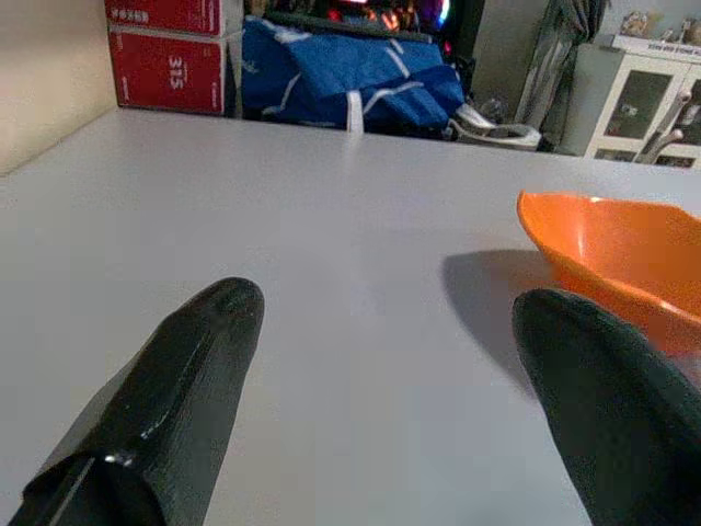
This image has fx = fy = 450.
<question>Which is the far one, the bowl near (x=613, y=252) or the point at (x=297, y=119)?</question>
<answer>the point at (x=297, y=119)</answer>
<question>Does the point at (x=362, y=104) lie beyond 1100 millimetres of the camera?</question>
<answer>no</answer>
<question>Depth order question: does the point at (x=194, y=20) come after the point at (x=608, y=208) going away from the camera?</question>
<answer>yes</answer>
<question>is the point at (x=333, y=342) further away than 110 millimetres from cam</question>
<answer>yes</answer>
<question>The point at (x=96, y=111) — depth? Roughly is fine.</question>
<answer>579 millimetres</answer>
<question>Tell me the distance from the viewpoint to the point at (x=202, y=403). Roughly is fine.</question>
<answer>67 millimetres</answer>
